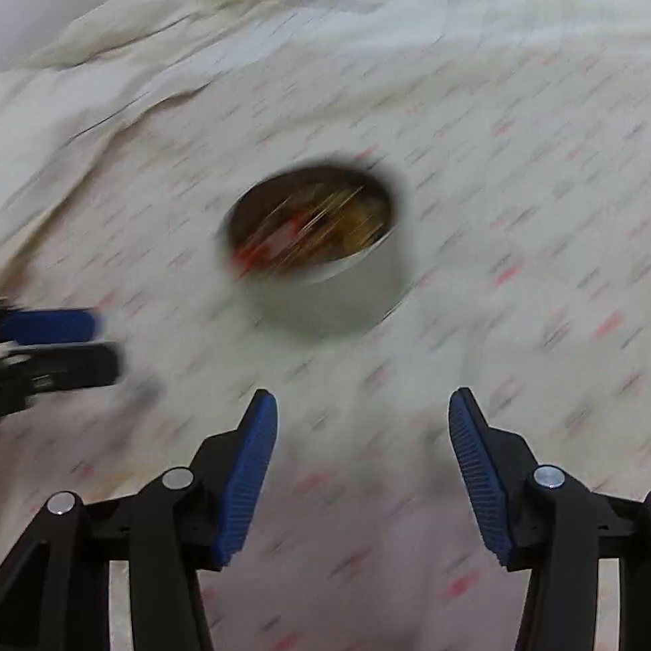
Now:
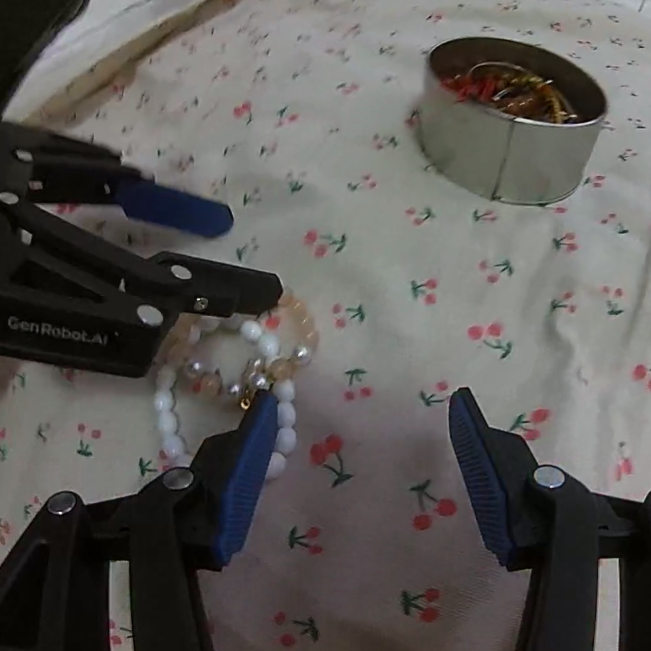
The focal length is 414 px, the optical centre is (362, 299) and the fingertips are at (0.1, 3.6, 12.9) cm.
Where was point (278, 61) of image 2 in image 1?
[131, 238]
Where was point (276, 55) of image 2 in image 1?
[129, 230]
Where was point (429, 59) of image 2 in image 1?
[223, 229]
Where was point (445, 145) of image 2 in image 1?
[269, 298]
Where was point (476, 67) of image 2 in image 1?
[272, 214]
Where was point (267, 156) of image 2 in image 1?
[127, 347]
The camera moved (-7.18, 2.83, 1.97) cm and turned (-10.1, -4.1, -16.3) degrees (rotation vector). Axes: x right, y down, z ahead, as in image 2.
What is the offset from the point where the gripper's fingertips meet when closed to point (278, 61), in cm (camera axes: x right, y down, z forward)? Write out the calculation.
In image 1: (131, 238)
Lens distortion: too large to triangulate
Estimated depth ≈ 24.3 cm
Right of the camera ≈ -5.7 cm
Down from the camera ≈ -16.1 cm
From the fingertips = (right, down, depth) − fingertips = (-5.7, -16.1, 24.3) − (0.1, 3.6, 12.9) = (-5.8, -19.7, 11.4) cm
Would closing now pinch that exact spot? no
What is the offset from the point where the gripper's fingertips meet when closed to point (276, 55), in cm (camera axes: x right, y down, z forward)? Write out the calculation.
In image 1: (129, 230)
Lens distortion: too large to triangulate
Estimated depth ≈ 24.6 cm
Right of the camera ≈ -6.0 cm
Down from the camera ≈ -16.9 cm
From the fingertips = (right, down, depth) − fingertips = (-6.0, -16.9, 24.6) − (0.1, 3.6, 12.9) = (-6.1, -20.5, 11.7) cm
Would closing now pinch that exact spot? no
